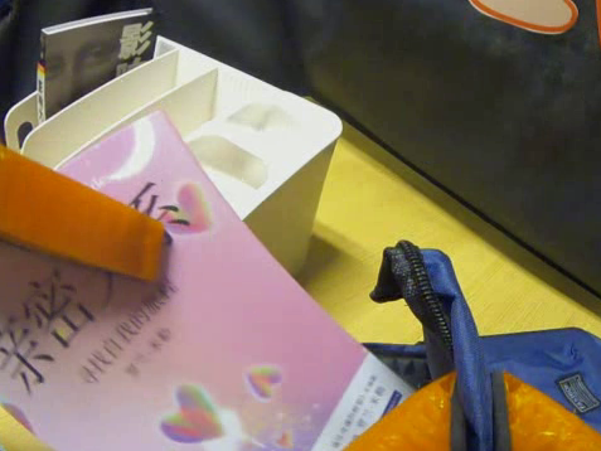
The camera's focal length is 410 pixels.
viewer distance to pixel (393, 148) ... 0.628 m
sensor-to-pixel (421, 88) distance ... 0.512 m
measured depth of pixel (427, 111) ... 0.529 m
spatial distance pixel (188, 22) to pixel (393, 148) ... 0.524 m
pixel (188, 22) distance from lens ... 0.712 m
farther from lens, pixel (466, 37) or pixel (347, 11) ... pixel (347, 11)
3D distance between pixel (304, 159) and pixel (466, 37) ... 0.267 m
